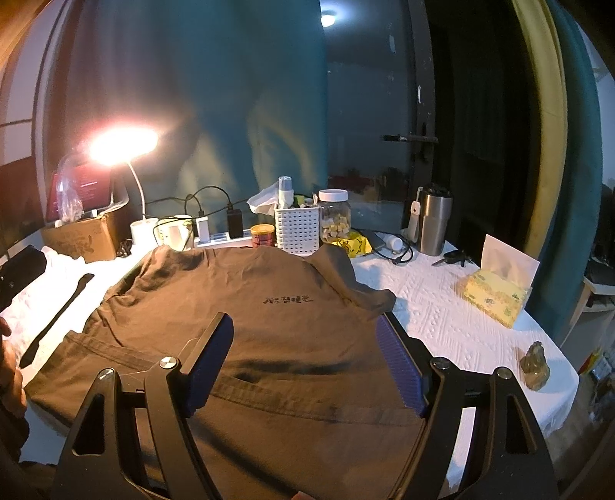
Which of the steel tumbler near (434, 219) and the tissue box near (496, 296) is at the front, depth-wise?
The tissue box
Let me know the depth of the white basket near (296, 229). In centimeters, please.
52.1 cm
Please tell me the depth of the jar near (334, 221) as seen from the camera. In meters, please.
0.523 m
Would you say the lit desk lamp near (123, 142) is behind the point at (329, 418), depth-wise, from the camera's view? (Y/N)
Y
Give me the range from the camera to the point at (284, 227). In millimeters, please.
517 mm
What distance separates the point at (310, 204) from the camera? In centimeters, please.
53.7 cm
